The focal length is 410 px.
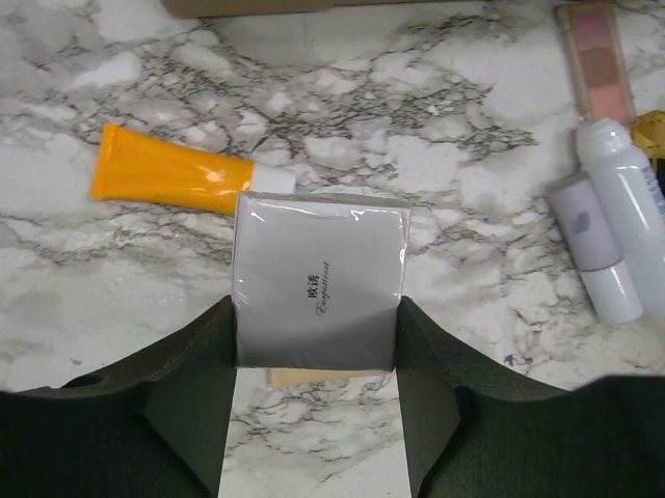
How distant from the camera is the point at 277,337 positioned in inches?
5.29

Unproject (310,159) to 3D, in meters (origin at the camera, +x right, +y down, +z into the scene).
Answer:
(-0.018, -0.064, 0.276)

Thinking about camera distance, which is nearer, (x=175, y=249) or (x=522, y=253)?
(x=175, y=249)

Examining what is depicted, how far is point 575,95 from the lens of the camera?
0.327 meters

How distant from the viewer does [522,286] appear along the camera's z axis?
31.3 centimetres

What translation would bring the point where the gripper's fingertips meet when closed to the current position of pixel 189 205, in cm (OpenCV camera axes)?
(-8.3, -4.8, 9.9)

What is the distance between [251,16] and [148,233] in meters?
0.159

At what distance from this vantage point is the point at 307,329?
0.441 ft

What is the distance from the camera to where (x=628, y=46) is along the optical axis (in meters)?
0.343

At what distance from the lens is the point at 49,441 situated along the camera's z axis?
5.1 cm

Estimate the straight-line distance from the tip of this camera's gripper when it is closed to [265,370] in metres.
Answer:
0.137

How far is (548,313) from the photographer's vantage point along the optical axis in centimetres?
31.8

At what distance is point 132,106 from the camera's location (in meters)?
0.251

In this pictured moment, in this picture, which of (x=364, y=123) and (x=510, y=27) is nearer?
(x=364, y=123)

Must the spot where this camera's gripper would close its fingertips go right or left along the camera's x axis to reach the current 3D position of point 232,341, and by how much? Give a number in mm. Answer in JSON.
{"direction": "left", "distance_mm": 26}

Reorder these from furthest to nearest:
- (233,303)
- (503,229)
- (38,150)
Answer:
1. (503,229)
2. (38,150)
3. (233,303)

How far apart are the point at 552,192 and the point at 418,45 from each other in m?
0.148

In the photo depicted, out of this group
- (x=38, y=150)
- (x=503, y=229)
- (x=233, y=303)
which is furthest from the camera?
(x=503, y=229)

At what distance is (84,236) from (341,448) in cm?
21.5

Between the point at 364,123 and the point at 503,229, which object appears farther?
the point at 503,229

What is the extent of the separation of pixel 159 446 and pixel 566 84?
1.232 feet

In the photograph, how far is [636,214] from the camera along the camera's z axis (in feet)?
0.960

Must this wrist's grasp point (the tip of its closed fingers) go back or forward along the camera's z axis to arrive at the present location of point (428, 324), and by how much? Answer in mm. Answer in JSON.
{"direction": "back", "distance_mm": 36}

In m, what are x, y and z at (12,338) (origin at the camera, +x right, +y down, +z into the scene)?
(-0.188, 0.049, 0.234)

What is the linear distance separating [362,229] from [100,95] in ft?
0.697

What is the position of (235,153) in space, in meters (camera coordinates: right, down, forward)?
(-0.066, -0.066, 0.265)
